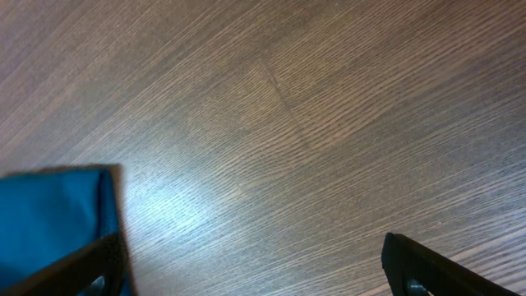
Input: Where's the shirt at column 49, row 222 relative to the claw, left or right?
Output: Left, I think.
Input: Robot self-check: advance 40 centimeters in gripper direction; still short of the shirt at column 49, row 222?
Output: No
